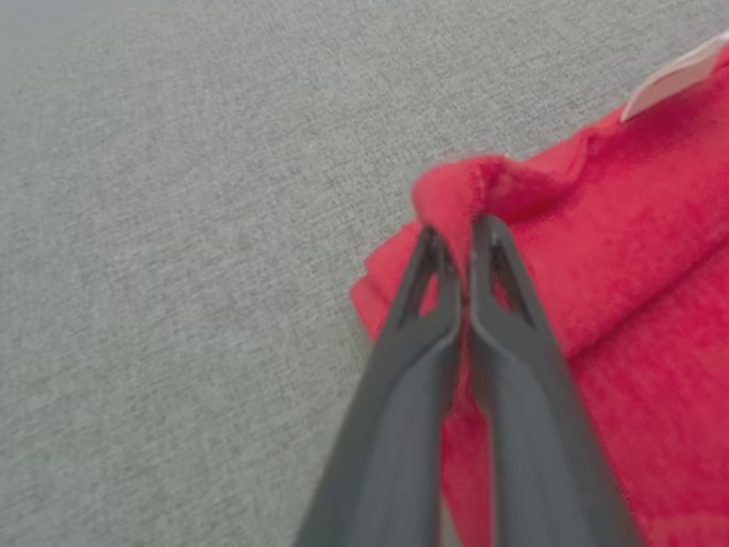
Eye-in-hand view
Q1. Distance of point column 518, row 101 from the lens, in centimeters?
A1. 17.3cm, roughly.

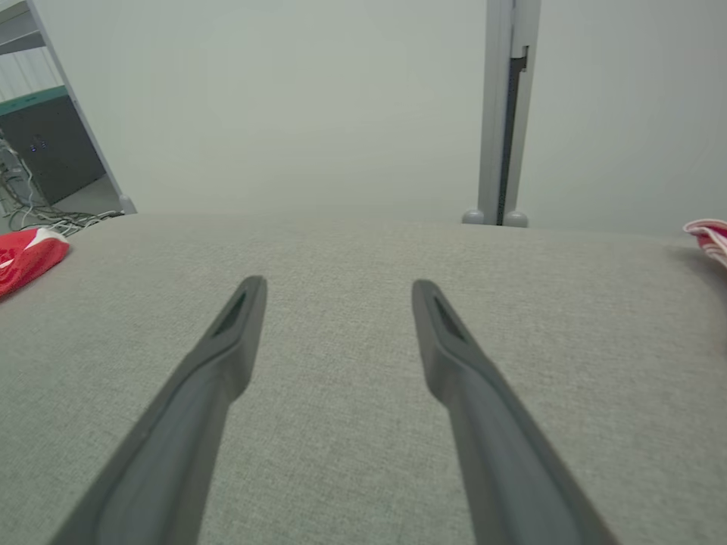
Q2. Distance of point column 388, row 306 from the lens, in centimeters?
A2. 29.7cm, roughly.

